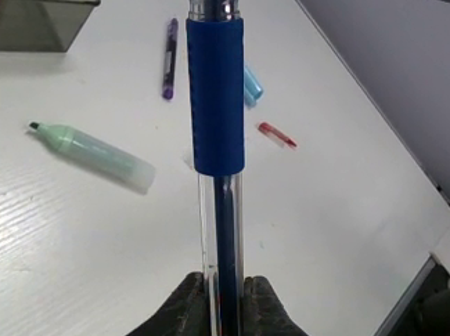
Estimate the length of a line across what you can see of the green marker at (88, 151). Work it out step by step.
Real span ~ 10.3 cm
Endpoints: (30, 124), (151, 181)
Apparent span = sqrt((151 - 30)**2 + (181 - 124)**2) = 134 px
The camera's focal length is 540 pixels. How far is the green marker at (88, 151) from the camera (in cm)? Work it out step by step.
Distance from the camera = focal length * real span / apparent span = 540 * 10.3 / 134 = 41.5 cm
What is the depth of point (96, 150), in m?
0.425
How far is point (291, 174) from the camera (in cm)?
58.3
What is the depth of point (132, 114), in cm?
48.2
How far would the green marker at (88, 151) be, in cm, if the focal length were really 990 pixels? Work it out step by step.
Distance from the camera = focal length * real span / apparent span = 990 * 10.3 / 134 = 76.1 cm
